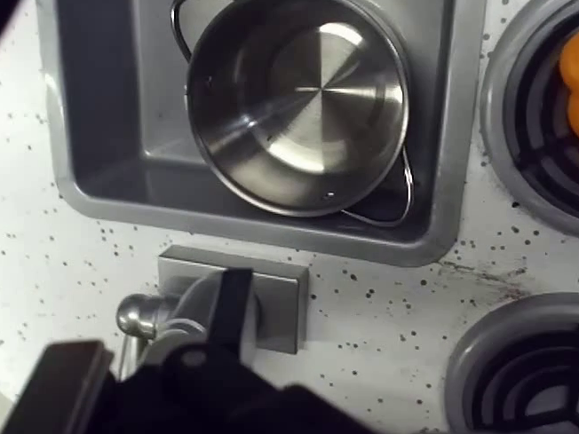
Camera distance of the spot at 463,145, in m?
0.324 m.
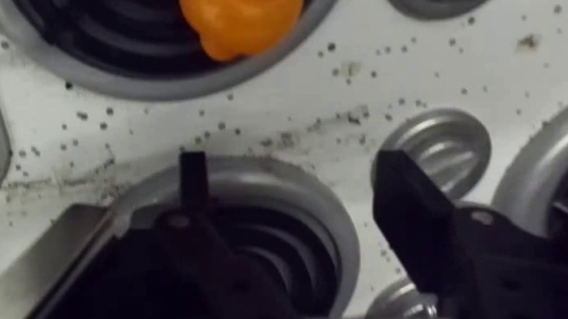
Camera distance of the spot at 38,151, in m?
0.210 m.
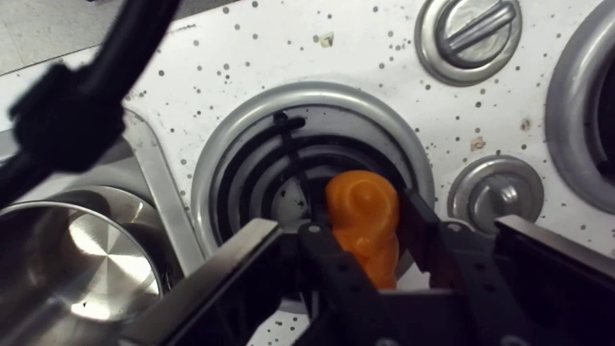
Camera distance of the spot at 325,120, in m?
0.175 m.
